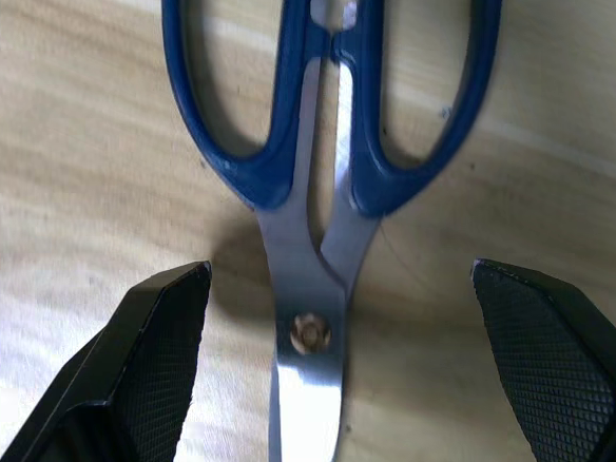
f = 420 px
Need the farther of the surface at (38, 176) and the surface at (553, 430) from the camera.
The surface at (38, 176).
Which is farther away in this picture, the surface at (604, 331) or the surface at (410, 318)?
The surface at (410, 318).
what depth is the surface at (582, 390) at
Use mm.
64 mm.
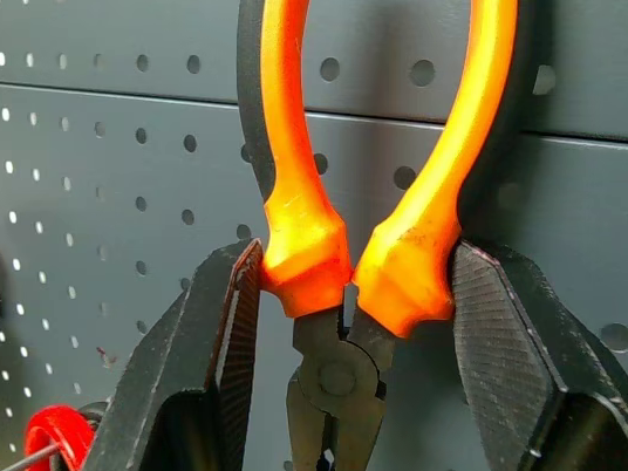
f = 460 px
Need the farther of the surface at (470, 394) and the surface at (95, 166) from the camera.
The surface at (95, 166).
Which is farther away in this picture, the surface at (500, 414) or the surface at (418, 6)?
The surface at (418, 6).
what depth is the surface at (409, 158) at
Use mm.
105 mm.
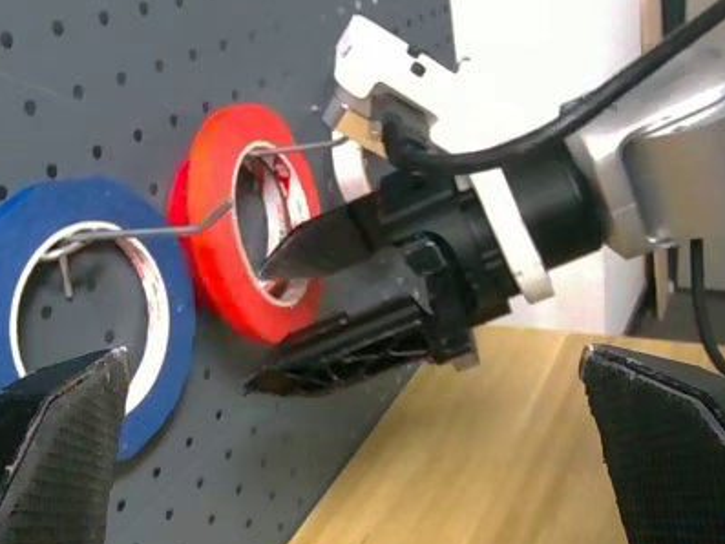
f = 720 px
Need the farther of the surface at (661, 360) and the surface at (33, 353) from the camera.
The surface at (33, 353).
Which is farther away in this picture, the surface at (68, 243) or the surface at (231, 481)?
The surface at (231, 481).
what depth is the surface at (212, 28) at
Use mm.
348 mm.
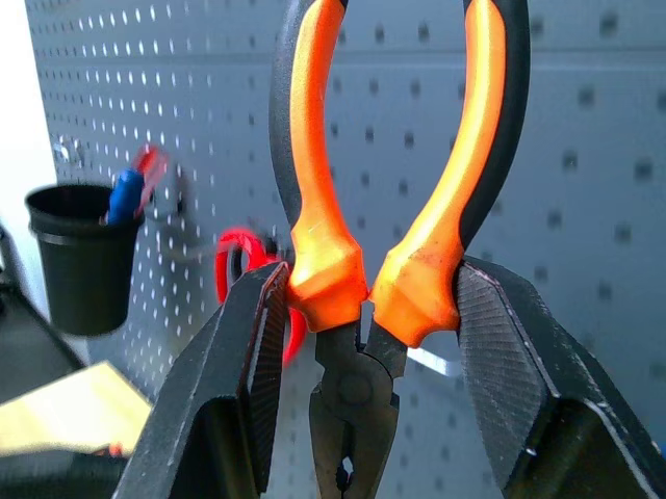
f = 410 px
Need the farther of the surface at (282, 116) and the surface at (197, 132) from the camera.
The surface at (197, 132).
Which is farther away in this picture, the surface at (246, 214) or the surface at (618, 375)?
The surface at (246, 214).
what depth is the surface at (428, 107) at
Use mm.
185 mm.
